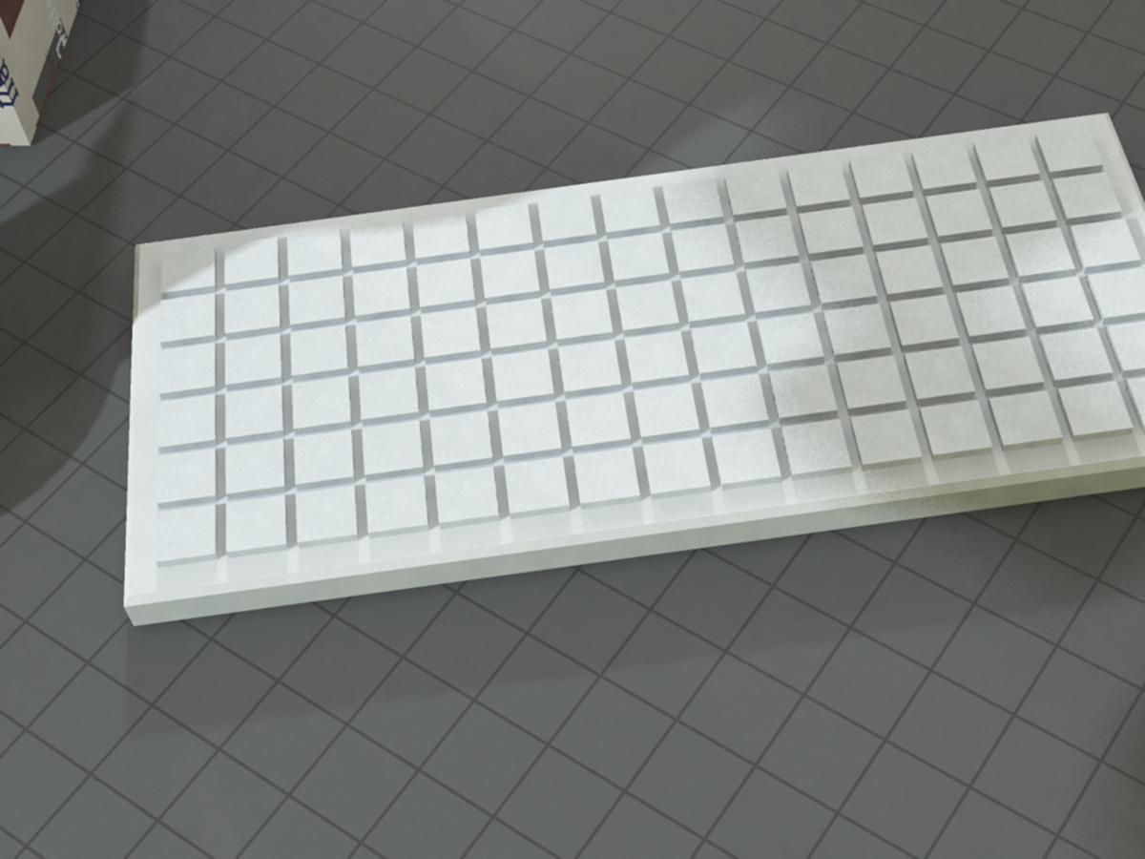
Q1. How far off is the keyboard at (x=634, y=367) from whoever took this picture (millimeters)? Tell me briefly.
A1. From the lens, the keyboard at (x=634, y=367) is about 529 mm away.

Q2. How far does pixel (x=156, y=688) lie from the point of view of this shot (millimeters)? Tell me briefly.
A2. Pixel (x=156, y=688) appears at a camera distance of 499 mm.

Q3. What distance separates pixel (x=937, y=221) from the camera (millimeters)? Tell me briefly.
A3. Along the camera's viewing axis, pixel (x=937, y=221) is 553 mm out.

Q4. what is distance between the keyboard at (x=634, y=367) and pixel (x=356, y=440)
In millimeters, please. Tell me briefly.
A4. The keyboard at (x=634, y=367) and pixel (x=356, y=440) are 80 mm apart.

Q5. How far does the camera sit from pixel (x=247, y=838) (millimeters)? Tell me briefly.
A5. The depth of pixel (x=247, y=838) is 471 mm.

Q6. Estimate the true distance between pixel (x=139, y=484) and pixel (x=301, y=298). In millimeters, please. Tell me briefly.
A6. Pixel (x=139, y=484) and pixel (x=301, y=298) sit about 74 mm from each other.

